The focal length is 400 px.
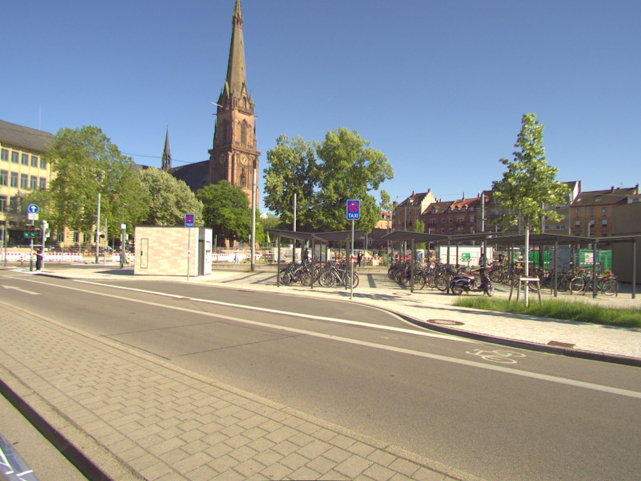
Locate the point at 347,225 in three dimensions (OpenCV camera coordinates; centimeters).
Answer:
(400, -220, 5856)

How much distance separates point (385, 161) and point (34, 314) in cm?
5531

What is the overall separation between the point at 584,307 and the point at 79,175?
6746 centimetres

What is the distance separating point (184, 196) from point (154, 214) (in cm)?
878

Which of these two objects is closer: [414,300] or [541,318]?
[541,318]

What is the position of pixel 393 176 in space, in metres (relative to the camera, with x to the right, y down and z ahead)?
(11.15, -9.55, 61.54)

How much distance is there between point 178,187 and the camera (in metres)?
73.6

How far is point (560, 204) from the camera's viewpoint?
38.1ft

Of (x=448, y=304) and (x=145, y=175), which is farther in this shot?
(x=145, y=175)

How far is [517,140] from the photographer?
41.4ft

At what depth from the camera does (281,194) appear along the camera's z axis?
60.0m

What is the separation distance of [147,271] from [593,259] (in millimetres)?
47369

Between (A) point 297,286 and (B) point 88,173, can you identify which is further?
(B) point 88,173

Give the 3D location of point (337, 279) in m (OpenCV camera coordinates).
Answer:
(0.78, 1.73, 18.20)

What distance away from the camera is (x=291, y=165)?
64630mm

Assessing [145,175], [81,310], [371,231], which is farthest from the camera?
[145,175]

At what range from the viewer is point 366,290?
17209mm

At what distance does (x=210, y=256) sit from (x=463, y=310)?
17782 millimetres

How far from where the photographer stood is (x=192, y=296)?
1358 centimetres

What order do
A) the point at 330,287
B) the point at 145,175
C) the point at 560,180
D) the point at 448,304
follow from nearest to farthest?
1. the point at 560,180
2. the point at 448,304
3. the point at 330,287
4. the point at 145,175

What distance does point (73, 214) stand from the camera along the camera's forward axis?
59092 millimetres

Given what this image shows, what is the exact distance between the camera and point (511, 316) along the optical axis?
10108 millimetres

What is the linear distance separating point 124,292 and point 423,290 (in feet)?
40.2
